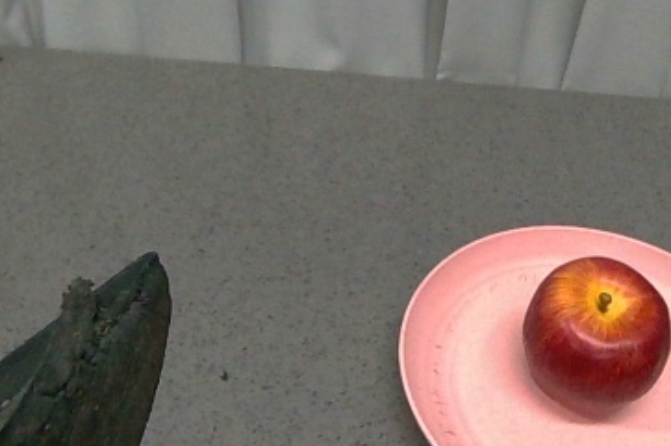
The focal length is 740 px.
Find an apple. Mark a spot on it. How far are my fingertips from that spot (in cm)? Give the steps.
Where the fingertips would meet: at (478, 280), depth ≈ 10.2 cm
Apple: at (595, 321), depth ≈ 38.7 cm
Forward = object depth - fingertip depth = 38.7 - 10.2 = 28.5 cm
Right of the fingertips ≈ 9.1 cm
Down from the fingertips ≈ 7.3 cm
Distance = √(forward² + right² + down²) = √(28.5² + 9.1² + 7.3²) = 30.8 cm
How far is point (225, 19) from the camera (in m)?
0.740
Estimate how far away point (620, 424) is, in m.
0.412
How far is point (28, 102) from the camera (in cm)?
68.0
